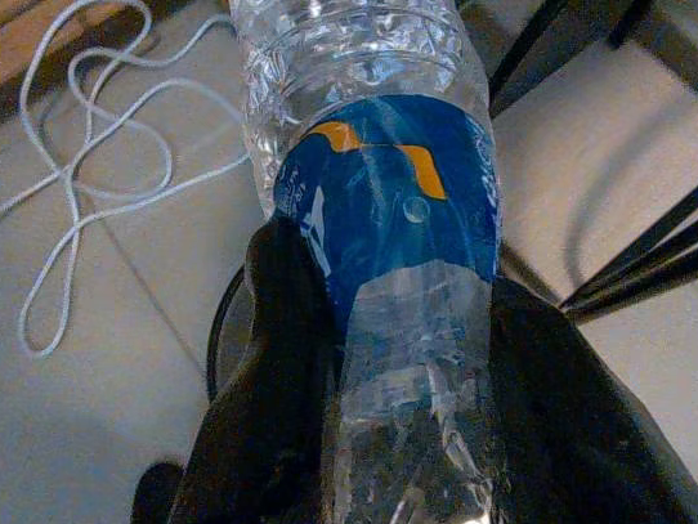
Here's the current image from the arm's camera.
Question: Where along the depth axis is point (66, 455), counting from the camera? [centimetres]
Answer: 63.9

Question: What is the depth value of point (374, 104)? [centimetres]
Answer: 9.1

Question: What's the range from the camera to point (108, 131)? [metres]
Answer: 0.720

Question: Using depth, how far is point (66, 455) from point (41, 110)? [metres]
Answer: 0.465

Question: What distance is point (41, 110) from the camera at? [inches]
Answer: 28.9

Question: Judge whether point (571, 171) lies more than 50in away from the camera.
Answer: no

